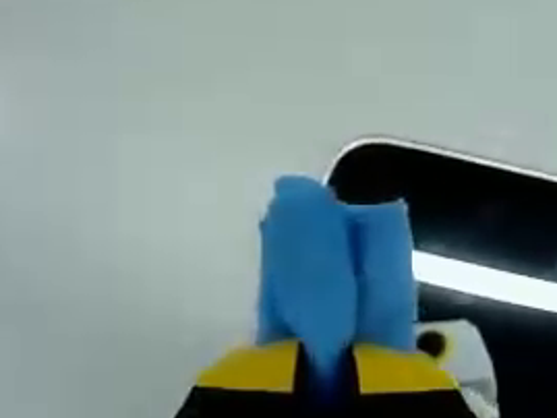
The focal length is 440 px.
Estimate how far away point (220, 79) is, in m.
0.198
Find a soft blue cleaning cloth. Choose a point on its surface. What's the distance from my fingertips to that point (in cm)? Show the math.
Where the fingertips would meet: pixel (339, 327), depth ≈ 12.8 cm
Soft blue cleaning cloth: pixel (336, 261), depth ≈ 11.1 cm
Ahead = object depth - fingertip depth = 11.1 - 12.8 = -1.7 cm
Right of the fingertips ≈ -0.3 cm
Down from the fingertips ≈ -2.6 cm
Total distance = √(ahead² + right² + down²) = √((-1.7)² + (-0.3)² + (-2.6)²) = 3.1 cm
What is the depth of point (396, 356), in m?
0.095
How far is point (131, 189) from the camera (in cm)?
18.4
